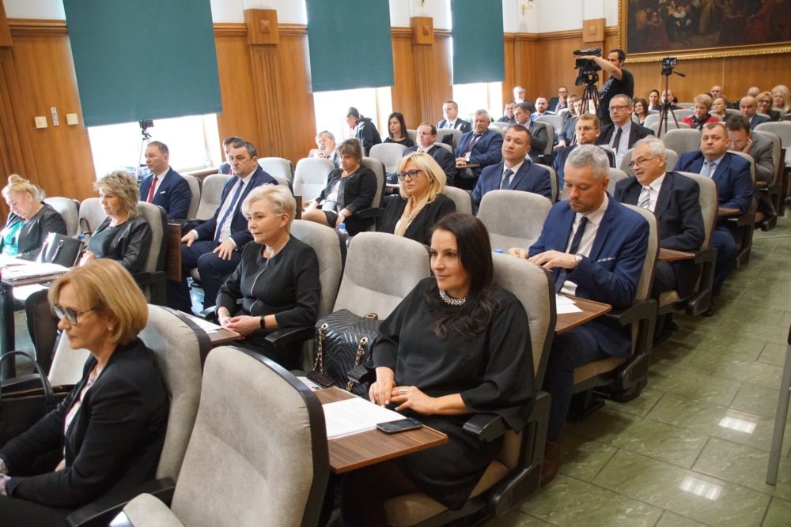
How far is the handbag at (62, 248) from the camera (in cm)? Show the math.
Edge pixels: (41, 246), (79, 255)
Real span ≈ 22.6 cm
Span in the image = √((79 − 41)² + (255 − 246)²) = 39 px
Focal length ≈ 590 px
Depth = focal length × real span ÷ span in the image = 590 × 22.6 ÷ 39 = 341.9 cm
